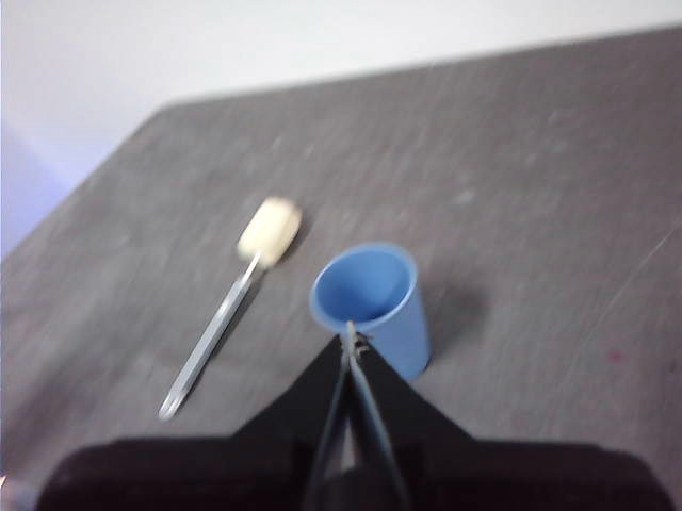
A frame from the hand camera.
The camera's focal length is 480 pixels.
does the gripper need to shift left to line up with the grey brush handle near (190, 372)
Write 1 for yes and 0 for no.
1
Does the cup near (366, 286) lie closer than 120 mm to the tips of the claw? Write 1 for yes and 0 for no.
0
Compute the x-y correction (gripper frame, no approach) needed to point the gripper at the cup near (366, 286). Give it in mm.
15 mm to the right, 105 mm down
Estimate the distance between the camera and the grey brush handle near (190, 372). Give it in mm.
about 502 mm
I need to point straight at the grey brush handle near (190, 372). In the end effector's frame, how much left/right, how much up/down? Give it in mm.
165 mm to the left, 224 mm down
